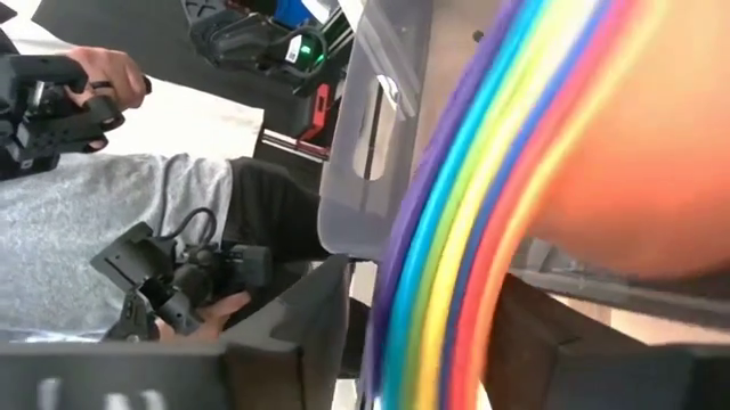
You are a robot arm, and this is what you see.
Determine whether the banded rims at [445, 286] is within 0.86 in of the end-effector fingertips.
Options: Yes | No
No
